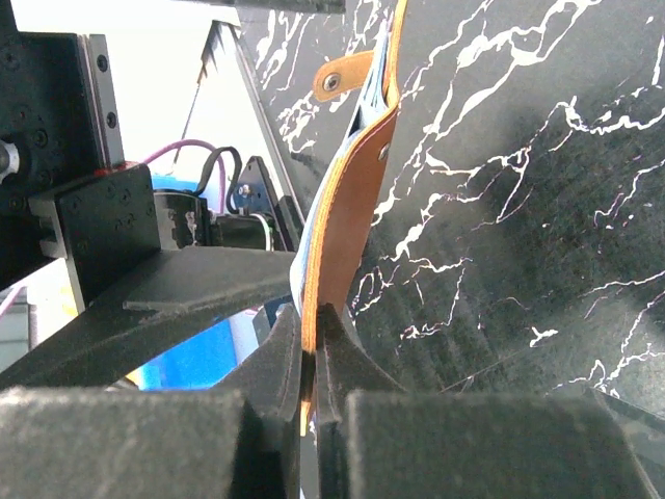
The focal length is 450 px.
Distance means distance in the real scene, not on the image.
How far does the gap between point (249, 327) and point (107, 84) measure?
14.37 inches

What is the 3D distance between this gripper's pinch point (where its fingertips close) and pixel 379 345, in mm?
184

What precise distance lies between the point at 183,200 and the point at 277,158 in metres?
0.12

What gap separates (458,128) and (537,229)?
0.08m

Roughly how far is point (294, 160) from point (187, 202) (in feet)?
0.35

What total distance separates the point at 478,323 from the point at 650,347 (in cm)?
8.4

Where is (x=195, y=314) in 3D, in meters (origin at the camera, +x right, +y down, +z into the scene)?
(-0.047, 0.022, 0.152)

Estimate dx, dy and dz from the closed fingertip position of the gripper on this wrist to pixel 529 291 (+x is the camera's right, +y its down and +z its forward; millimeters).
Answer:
(106, 1, 81)

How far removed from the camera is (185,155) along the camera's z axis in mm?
671

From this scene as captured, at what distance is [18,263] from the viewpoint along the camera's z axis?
0.14 meters

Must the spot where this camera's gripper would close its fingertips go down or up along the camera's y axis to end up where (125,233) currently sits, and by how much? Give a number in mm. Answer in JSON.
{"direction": "up", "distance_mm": 27}

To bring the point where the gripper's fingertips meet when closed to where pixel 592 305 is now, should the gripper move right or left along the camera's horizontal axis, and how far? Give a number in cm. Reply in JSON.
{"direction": "right", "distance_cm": 12.4}

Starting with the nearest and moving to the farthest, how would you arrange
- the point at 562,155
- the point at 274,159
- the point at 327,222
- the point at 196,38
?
the point at 327,222 < the point at 562,155 < the point at 274,159 < the point at 196,38

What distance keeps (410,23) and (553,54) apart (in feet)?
0.36

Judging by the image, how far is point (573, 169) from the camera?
21.3 centimetres

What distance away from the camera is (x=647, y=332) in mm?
187

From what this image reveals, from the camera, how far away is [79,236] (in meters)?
0.15

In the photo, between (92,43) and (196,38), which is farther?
(196,38)

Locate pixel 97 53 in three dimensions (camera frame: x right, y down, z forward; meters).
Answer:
(-0.082, -0.068, 0.154)

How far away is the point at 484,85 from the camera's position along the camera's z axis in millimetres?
252

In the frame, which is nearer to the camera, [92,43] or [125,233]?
[92,43]

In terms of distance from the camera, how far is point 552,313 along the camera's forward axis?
0.723ft

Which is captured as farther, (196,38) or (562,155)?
(196,38)

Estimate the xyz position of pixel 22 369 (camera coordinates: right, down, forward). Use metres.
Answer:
(-0.088, 0.034, 0.123)

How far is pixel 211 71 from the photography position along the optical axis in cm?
60.2

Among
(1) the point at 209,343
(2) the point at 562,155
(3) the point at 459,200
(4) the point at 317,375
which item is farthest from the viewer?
(1) the point at 209,343

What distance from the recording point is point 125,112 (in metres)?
0.63
